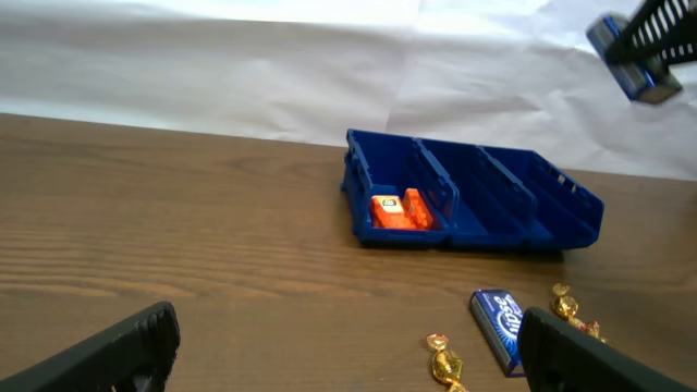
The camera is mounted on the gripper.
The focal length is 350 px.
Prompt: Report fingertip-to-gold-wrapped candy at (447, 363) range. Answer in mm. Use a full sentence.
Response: Measured at the fingertips, my distance to the gold-wrapped candy at (447, 363) is 220mm.

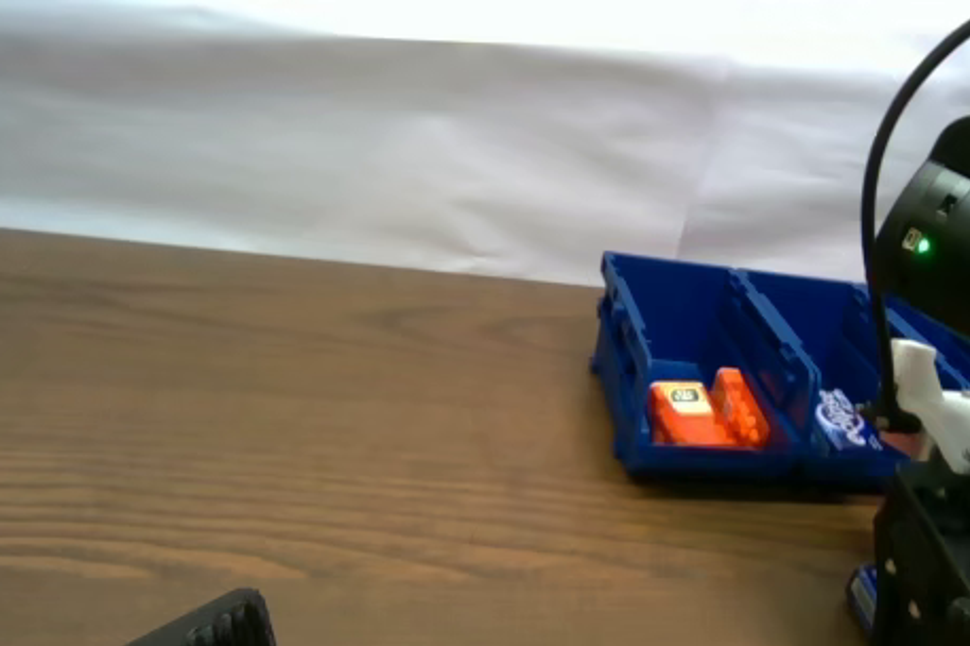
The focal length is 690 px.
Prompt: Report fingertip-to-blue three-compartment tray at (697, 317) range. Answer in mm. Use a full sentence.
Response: Measured at the fingertips, my distance to the blue three-compartment tray is 433mm.

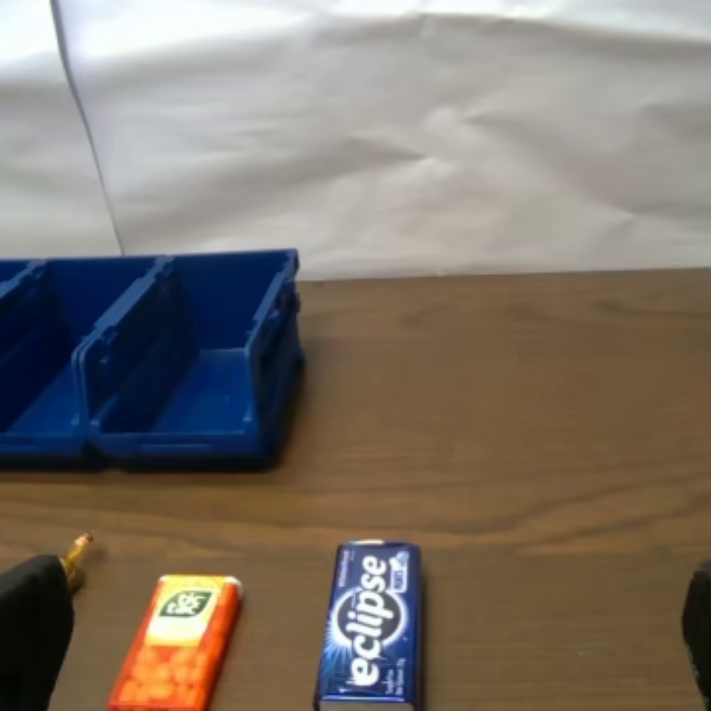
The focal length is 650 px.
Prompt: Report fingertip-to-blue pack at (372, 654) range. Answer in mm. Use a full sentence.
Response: Measured at the fingertips, my distance to the blue pack at (372, 654) is 170mm.

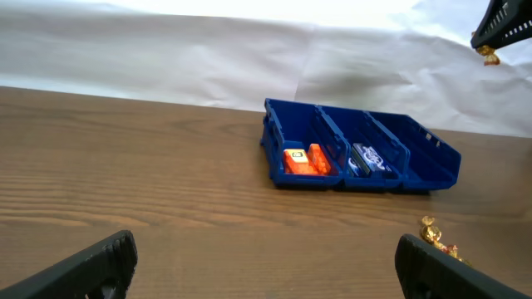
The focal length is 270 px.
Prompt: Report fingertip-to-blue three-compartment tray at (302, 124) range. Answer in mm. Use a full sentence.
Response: Measured at the fingertips, my distance to the blue three-compartment tray is 433mm.

